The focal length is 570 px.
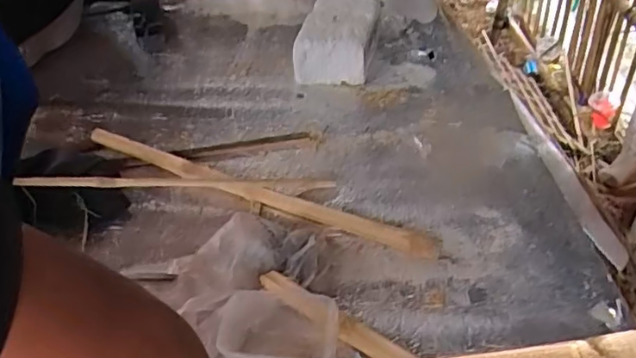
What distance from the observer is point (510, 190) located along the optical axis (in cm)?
72.9

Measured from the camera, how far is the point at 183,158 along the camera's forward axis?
76.0 centimetres

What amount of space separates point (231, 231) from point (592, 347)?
0.362 meters

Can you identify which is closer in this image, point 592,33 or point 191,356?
point 191,356

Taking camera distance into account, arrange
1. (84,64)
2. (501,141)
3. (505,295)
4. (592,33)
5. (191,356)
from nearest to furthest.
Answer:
(191,356)
(505,295)
(501,141)
(84,64)
(592,33)

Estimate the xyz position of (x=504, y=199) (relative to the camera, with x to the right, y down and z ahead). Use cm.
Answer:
(23.4, 2.5, 71.5)

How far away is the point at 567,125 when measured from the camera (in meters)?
1.702

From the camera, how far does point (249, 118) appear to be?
86.7cm

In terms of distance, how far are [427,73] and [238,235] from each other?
50.3cm

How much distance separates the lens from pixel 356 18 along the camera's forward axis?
3.058ft

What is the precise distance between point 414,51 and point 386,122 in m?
0.220

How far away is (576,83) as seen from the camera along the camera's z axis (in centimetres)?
191.9

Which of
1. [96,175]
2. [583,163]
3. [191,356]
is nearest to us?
[191,356]

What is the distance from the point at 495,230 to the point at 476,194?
5.9cm

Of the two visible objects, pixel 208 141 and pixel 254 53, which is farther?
pixel 254 53

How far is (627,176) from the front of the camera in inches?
54.34

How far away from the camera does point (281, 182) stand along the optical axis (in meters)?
0.744

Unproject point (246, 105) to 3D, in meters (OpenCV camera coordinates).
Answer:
(-0.113, -0.115, 0.894)

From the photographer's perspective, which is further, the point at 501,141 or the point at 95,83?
the point at 95,83

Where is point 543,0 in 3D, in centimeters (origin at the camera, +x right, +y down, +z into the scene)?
(88.4, -70.1, 224.0)

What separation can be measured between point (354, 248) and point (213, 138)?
0.298 m

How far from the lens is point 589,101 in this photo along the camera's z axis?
1.793 m

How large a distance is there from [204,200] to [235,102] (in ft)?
0.734
